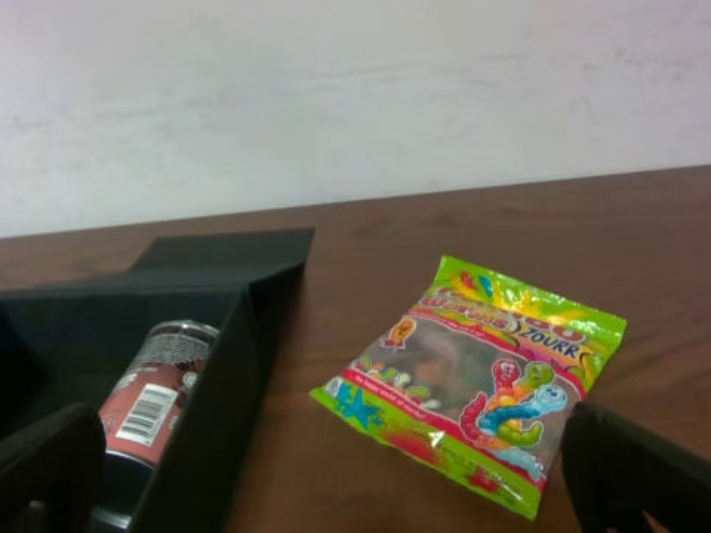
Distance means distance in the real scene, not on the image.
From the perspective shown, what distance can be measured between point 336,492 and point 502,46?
0.48 meters

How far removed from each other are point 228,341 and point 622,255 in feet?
1.19

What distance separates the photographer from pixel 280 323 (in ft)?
1.33

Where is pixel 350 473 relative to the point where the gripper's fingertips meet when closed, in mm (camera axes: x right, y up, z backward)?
(3, -85, -183)

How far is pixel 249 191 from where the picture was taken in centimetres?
60.9

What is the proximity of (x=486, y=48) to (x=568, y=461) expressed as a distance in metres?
0.52

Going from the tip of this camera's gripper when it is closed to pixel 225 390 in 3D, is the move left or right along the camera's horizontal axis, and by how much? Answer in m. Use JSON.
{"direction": "left", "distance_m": 0.066}

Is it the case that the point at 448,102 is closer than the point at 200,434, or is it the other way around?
the point at 200,434

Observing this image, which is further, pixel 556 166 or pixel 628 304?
pixel 556 166

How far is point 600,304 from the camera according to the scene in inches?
15.28

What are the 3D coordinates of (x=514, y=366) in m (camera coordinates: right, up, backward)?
(0.098, -0.062, -0.303)

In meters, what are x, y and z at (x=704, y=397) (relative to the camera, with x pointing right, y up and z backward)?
(0.210, -0.079, -0.302)

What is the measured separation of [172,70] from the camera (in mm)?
536

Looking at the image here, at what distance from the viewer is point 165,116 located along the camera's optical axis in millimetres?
561

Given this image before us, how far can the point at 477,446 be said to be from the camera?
260 millimetres

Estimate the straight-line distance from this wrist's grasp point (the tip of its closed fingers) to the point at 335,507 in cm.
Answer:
19.1

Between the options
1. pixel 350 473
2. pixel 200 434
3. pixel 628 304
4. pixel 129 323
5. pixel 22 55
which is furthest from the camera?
pixel 22 55

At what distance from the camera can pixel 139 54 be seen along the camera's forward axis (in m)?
0.53

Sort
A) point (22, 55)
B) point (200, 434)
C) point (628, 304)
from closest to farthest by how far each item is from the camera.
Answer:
point (200, 434), point (628, 304), point (22, 55)

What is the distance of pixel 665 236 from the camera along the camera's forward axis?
467mm

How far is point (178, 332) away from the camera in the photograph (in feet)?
1.01

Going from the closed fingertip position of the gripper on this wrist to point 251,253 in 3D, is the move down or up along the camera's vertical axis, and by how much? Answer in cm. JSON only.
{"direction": "up", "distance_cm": 4.8}

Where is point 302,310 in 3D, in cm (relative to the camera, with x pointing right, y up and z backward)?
(-4.7, -3.8, -42.1)

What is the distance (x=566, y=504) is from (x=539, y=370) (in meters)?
0.07

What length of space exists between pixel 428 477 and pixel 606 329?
0.557 feet

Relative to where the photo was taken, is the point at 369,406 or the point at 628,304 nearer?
the point at 369,406

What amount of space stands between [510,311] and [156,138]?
459mm
